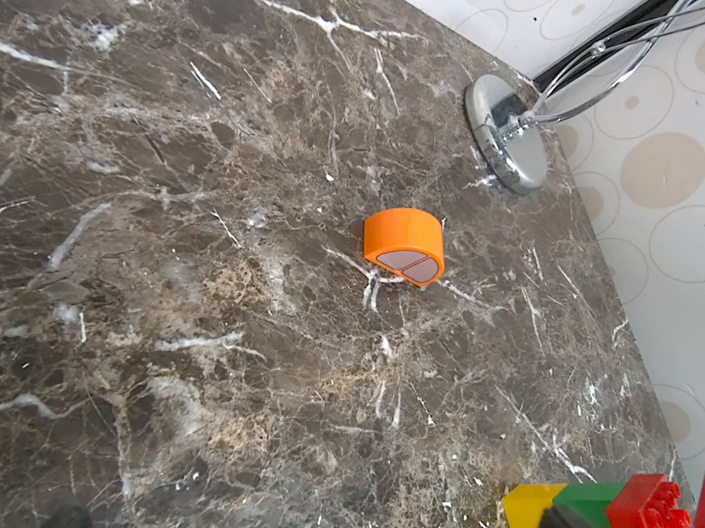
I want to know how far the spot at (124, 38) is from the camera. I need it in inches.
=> 9.7 in
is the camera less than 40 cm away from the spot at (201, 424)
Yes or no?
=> yes
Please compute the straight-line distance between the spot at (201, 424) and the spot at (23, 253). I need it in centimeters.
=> 10.5 cm
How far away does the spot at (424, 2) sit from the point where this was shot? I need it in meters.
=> 0.593 m
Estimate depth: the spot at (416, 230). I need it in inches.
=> 12.5 in
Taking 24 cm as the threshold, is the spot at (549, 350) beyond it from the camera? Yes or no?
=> yes
